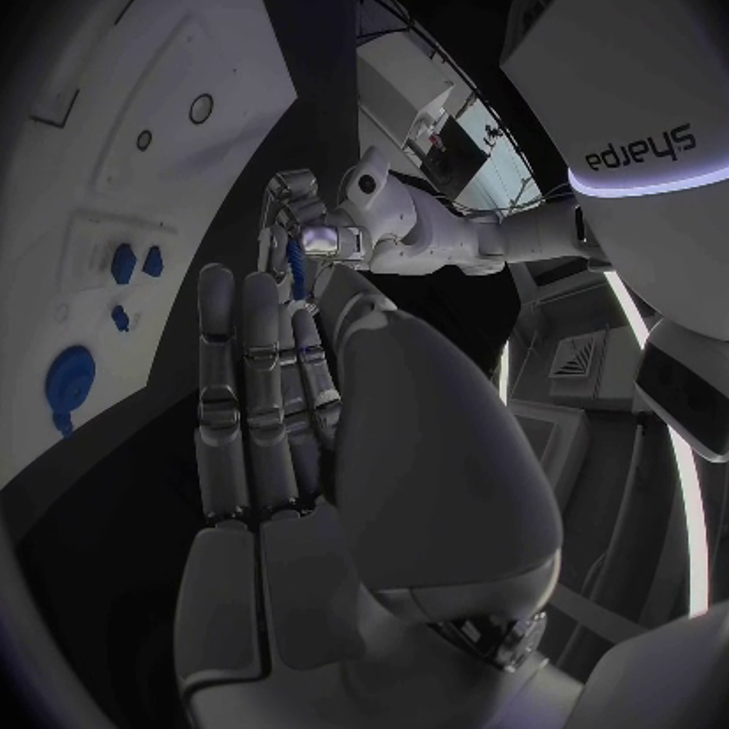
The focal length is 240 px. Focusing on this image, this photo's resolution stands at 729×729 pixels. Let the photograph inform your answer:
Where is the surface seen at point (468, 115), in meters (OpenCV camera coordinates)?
(1.083, -2.131, 1.797)

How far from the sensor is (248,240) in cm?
33.5

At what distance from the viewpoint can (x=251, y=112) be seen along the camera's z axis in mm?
163

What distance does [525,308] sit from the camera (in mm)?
2528

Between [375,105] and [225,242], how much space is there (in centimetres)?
146.9

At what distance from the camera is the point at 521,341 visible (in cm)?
254.9

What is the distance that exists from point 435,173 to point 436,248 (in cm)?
134.9

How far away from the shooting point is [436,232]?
364 mm

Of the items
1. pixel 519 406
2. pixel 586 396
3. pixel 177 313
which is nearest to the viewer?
pixel 177 313

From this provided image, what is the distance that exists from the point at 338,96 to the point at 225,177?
0.189 m

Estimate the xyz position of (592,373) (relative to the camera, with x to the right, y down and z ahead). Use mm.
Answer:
(2298, 101, 1697)

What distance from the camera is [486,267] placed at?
0.454 meters

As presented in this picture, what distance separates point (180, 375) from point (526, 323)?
10.841 ft

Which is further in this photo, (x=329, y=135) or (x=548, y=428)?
(x=548, y=428)

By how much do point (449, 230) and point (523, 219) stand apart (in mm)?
163

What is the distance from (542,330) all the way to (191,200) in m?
3.521

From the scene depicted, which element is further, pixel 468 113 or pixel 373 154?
pixel 468 113

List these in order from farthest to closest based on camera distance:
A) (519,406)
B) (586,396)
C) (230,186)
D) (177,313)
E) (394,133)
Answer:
(519,406)
(586,396)
(394,133)
(177,313)
(230,186)

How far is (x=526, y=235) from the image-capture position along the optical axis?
1.199ft

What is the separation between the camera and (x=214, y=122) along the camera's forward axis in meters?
0.137

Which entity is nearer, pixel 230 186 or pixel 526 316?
pixel 230 186

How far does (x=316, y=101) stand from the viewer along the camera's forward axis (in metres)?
0.227

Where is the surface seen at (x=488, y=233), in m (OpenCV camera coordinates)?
(0.254, -0.216, 0.414)
